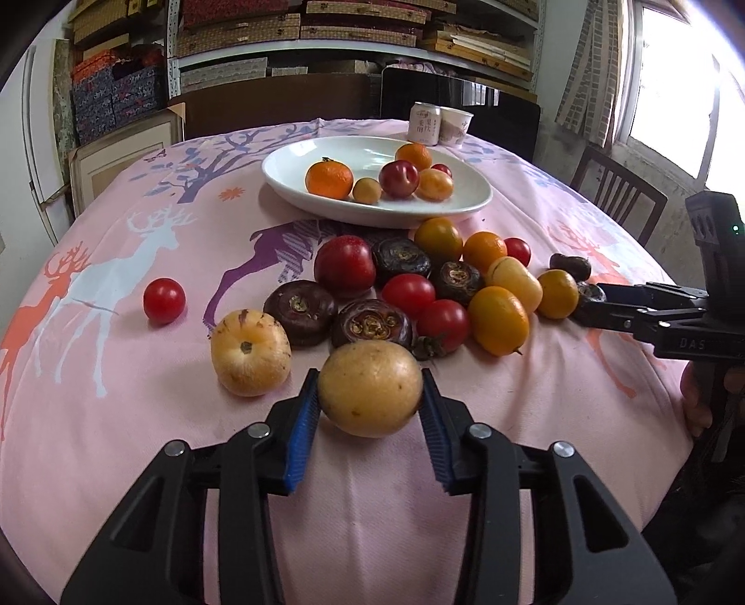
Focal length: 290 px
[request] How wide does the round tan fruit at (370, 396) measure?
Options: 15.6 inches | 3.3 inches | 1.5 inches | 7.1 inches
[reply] 1.5 inches
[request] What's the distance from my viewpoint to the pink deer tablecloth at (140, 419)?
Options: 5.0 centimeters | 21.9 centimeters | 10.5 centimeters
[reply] 10.5 centimeters
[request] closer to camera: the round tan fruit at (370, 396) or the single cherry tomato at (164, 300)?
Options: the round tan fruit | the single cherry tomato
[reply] the round tan fruit
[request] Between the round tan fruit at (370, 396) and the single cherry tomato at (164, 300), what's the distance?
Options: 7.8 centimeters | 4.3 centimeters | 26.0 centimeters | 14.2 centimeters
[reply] 14.2 centimeters
